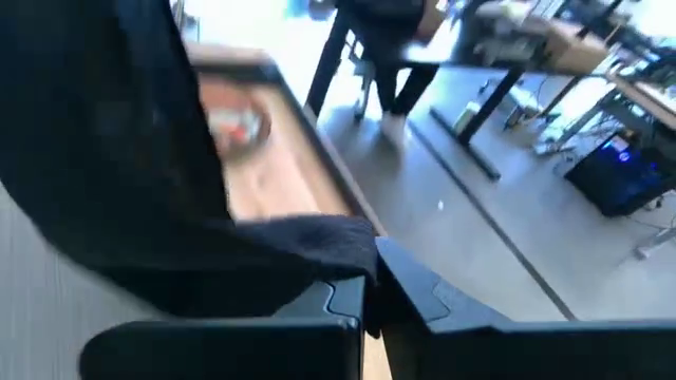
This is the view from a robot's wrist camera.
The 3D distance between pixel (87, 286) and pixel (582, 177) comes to 3.27 metres.
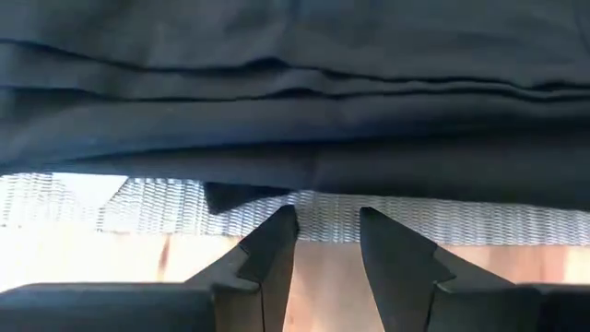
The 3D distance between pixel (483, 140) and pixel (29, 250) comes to 0.17 metres.
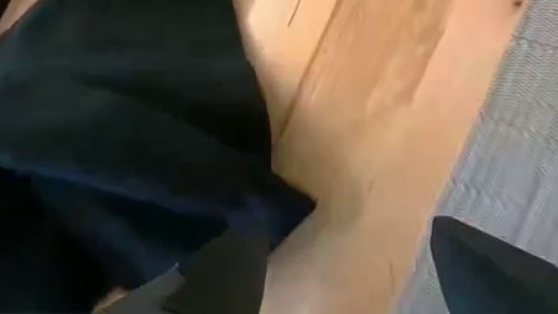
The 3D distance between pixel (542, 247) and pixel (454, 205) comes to 0.03 metres.
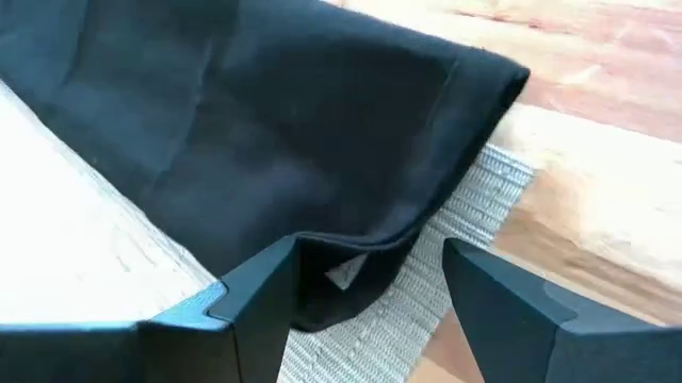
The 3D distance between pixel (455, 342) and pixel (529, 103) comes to 0.08 metres.
